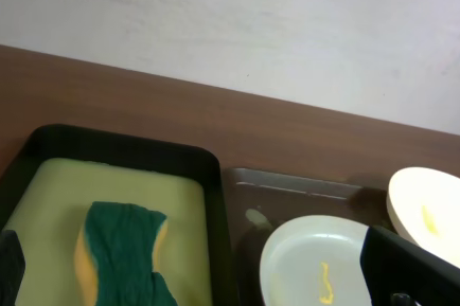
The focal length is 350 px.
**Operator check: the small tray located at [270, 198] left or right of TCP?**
Right

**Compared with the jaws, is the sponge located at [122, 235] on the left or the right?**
Left

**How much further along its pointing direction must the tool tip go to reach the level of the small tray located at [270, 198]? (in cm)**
Around 24.4 centimeters

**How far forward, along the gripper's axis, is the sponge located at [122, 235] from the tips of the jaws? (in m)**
Around 0.129 meters

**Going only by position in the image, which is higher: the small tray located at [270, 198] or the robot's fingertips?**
The small tray located at [270, 198]

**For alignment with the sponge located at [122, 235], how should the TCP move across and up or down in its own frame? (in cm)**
Left 5.5 centimeters and down 12.0 centimeters

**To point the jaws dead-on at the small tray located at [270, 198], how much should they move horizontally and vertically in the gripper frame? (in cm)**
Right 8.7 centimeters and down 17.4 centimeters

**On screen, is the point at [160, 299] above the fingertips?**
No

